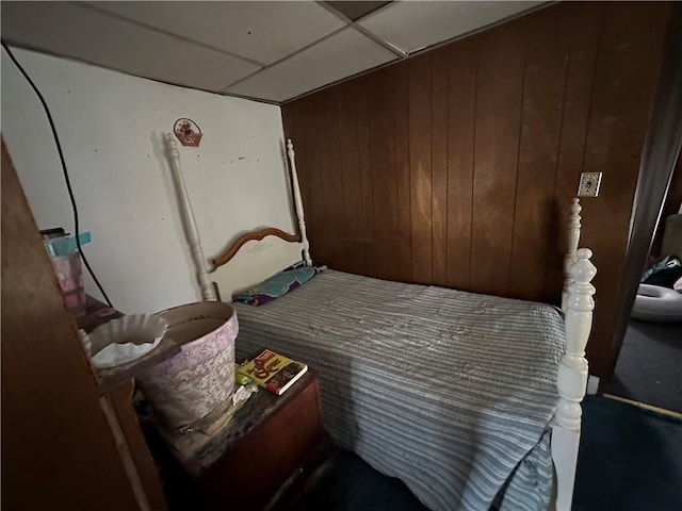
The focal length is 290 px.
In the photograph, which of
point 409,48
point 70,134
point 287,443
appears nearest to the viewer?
point 287,443

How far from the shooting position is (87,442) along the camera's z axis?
0.45m

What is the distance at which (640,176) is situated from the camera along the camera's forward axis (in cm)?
140

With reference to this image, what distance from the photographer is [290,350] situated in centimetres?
153

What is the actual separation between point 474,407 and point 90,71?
7.28ft

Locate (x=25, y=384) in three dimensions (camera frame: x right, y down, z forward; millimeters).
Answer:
(-404, 165, 374)

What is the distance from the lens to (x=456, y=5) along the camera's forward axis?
1292 mm

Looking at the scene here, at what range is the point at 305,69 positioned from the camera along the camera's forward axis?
1.77 metres

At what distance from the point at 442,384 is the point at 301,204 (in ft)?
5.93

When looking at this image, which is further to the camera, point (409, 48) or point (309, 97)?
point (309, 97)

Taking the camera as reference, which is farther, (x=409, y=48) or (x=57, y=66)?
(x=409, y=48)

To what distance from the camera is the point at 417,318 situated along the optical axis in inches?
63.7

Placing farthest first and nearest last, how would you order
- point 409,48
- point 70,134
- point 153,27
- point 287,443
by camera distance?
point 409,48 > point 70,134 > point 153,27 > point 287,443

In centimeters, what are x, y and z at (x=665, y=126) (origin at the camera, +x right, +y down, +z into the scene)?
(163, -65, 148)

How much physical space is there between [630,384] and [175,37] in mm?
3056

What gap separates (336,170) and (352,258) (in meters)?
0.72

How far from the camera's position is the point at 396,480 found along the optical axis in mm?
1304

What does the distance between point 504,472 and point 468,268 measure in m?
1.25

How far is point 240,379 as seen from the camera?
37.6 inches

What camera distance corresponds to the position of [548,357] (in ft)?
3.93

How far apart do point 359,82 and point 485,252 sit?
1.43 m

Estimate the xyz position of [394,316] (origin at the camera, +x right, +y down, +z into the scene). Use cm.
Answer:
(31, 35, 166)

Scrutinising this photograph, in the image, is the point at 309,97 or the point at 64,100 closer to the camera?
the point at 64,100
